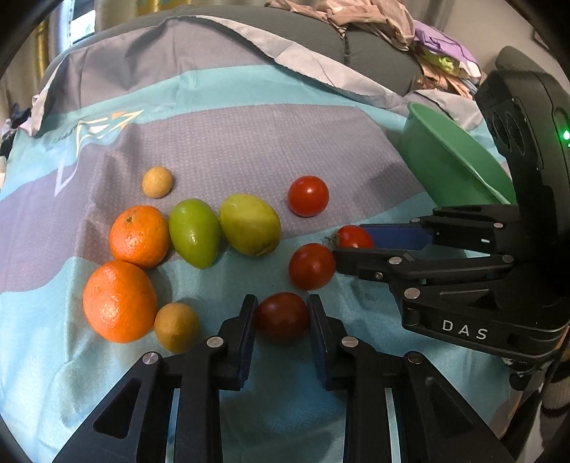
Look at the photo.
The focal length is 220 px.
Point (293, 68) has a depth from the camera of 33.1 centimeters.
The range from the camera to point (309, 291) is 13.8 centimeters.
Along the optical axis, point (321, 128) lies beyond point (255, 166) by 3.1 centimeters.
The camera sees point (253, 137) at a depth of 20.3 centimeters.
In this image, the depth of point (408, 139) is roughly 19.1 centimeters.
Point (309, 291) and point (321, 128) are 18.3 centimeters apart.
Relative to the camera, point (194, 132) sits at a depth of 19.0 centimeters.
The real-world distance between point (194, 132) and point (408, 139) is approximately 22.6 centimeters.
